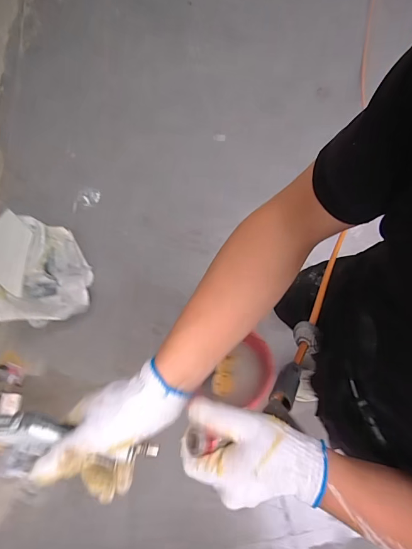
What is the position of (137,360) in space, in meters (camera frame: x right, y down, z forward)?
(-0.266, 0.329, 1.442)

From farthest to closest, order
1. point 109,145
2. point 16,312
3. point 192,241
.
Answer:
point 109,145 > point 192,241 > point 16,312

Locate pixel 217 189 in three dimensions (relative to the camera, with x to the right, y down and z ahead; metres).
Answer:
(0.059, -0.431, 1.707)

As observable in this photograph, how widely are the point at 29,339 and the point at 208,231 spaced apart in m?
0.871

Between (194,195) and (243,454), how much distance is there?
1.446 meters

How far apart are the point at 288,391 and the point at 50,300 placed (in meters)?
1.178

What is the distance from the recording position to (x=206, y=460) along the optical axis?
1.167ft

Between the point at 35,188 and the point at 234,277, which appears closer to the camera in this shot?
the point at 234,277

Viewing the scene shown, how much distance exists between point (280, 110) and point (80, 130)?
1.017m

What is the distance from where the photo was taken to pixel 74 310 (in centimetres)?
149.1

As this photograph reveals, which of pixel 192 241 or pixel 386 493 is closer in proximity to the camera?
pixel 386 493

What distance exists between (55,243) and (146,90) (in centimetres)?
92.9

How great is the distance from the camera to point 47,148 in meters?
1.742

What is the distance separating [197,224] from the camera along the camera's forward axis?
1659 millimetres

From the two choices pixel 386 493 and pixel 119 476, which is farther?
pixel 119 476

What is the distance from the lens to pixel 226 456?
35.9 centimetres

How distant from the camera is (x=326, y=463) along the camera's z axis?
14.41 inches

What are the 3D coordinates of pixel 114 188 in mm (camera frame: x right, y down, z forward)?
(-469, -452, 1806)

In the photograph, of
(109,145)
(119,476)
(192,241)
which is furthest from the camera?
(109,145)

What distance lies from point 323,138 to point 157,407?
1.714 meters

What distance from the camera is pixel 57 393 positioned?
1.549 meters

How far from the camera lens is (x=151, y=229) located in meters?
1.669

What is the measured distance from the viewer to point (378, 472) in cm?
36.5
